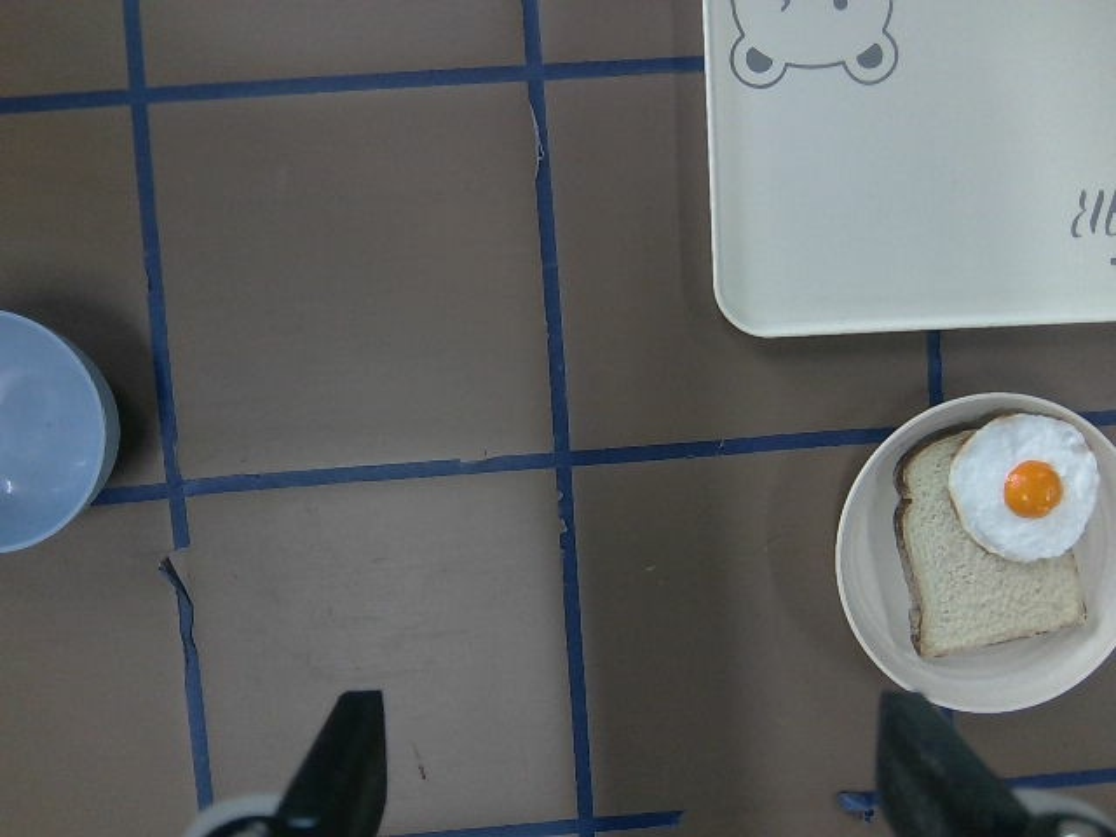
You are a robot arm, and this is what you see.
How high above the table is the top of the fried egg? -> It reaches 3 cm.
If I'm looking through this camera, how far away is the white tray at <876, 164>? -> 51 cm from the camera.
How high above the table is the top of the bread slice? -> Its top is 2 cm up.
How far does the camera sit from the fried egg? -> The fried egg sits about 49 cm away.
